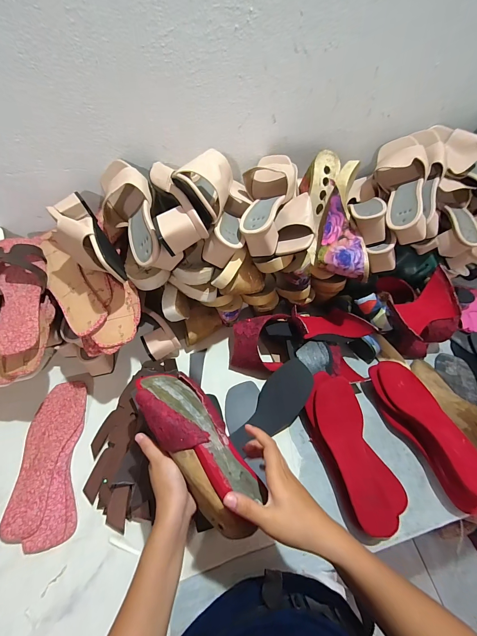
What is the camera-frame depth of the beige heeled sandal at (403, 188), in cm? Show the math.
Edge pixels: (403, 136), (403, 244)
Physical span across the view ≈ 21.0 cm
Span in pixels = 244 - 136 = 108 px
Focal length ≈ 280 px
Depth = focal length × physical span / span in pixels = 280 × 21.0 / 108 = 54.4 cm
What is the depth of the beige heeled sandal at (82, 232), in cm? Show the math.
Edge pixels: (68, 195), (123, 283)
Physical span across the view ≈ 17.0 cm
Span in pixels = √((123 - 68)² + (283 - 195)²) = 104 px
Depth = focal length × physical span / span in pixels = 280 × 17.0 / 104 = 45.8 cm
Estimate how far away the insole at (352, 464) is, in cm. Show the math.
Edge pixels: (314, 376), (395, 534)
Physical span across the view ≈ 30.0 cm
Span in pixels = √((395 - 314)² + (534 - 376)²) = 178 px
Depth = focal length × physical span / span in pixels = 280 × 30.0 / 178 = 47.2 cm
